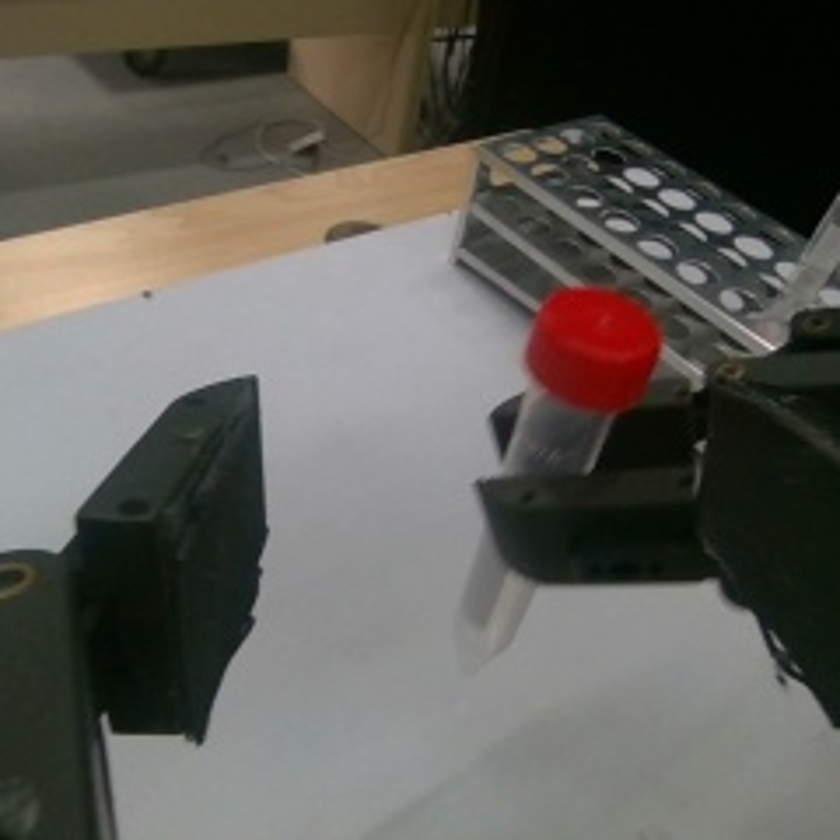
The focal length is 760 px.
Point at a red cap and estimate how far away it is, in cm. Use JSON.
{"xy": [593, 348], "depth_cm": 12.1}
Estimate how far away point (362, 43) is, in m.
1.92
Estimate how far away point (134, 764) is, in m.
0.23
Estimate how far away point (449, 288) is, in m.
0.43
